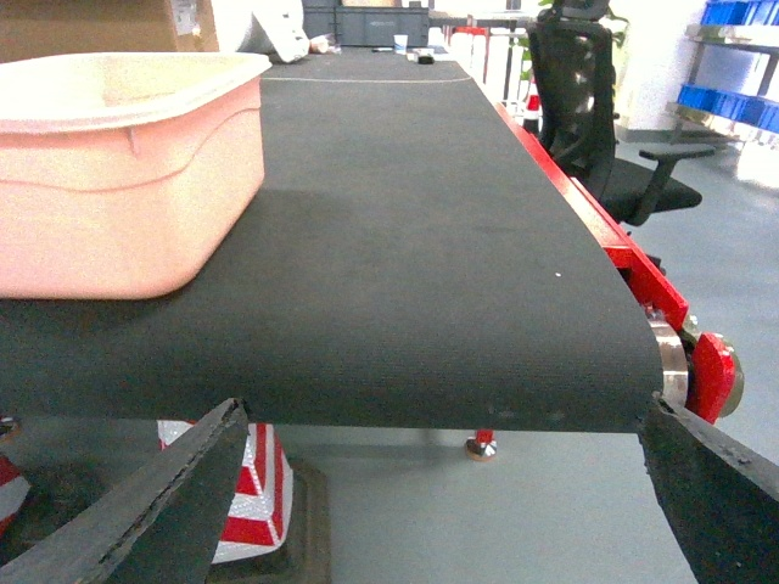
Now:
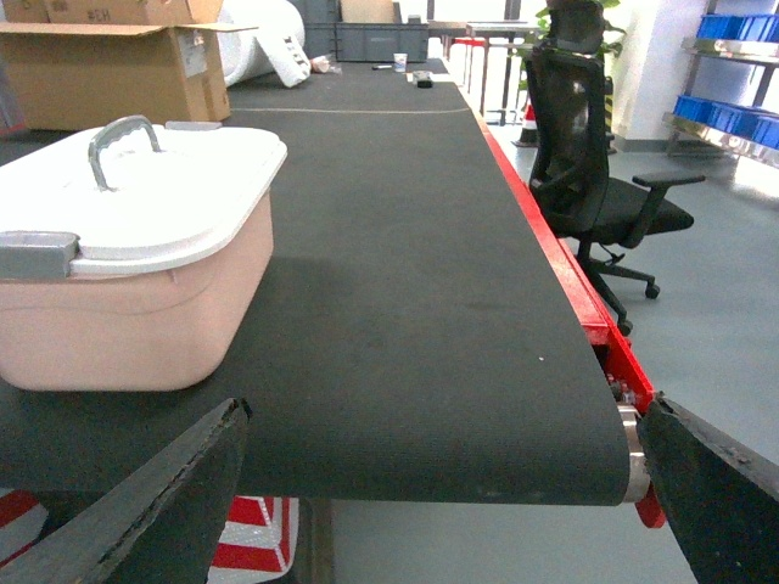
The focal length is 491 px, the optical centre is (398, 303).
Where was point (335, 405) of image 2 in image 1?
[326, 316]
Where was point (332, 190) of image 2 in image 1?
[329, 139]
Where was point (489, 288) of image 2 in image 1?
[498, 216]
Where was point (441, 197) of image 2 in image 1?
[443, 145]
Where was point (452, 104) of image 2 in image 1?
[453, 75]
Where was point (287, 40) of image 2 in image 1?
[286, 16]
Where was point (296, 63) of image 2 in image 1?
[294, 39]
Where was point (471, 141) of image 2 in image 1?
[475, 103]
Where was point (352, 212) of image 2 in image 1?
[349, 156]
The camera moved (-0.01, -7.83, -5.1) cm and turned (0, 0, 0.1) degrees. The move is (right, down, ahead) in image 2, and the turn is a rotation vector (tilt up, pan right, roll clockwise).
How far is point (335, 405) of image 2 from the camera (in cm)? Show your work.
Same point in image 1: (326, 316)
Lens distortion: small
Corrected for the turn = (326, 316) rotated by (0, 0, -0.1) degrees = (326, 316)
Parallax in y = 316 - 405 = -89 px
Pixels from centre = 316 - 303 = 13 px
Depth = (focal length * move down - pixels from centre * move ahead) / parallax = (491 * (-7.83) - 13 * (-5.1)) / (-89) = (-3844.53 - (-66.3)) / (-89) = -3778.23 / (-89) = 42.5 cm
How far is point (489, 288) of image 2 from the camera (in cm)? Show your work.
Same point in image 1: (498, 216)
Lens distortion: small
Corrected for the turn = (498, 216) rotated by (0, 0, -0.1) degrees = (498, 216)
Parallax in y = 216 - 288 = -72 px
Pixels from centre = 216 - 303 = -87 px
Depth = (focal length * move down - pixels from centre * move ahead) / parallax = (491 * (-7.83) - (-87) * (-5.1)) / (-72) = (-3844.53 - 443.7) / (-72) = -4288.23 / (-72) = 59.6 cm
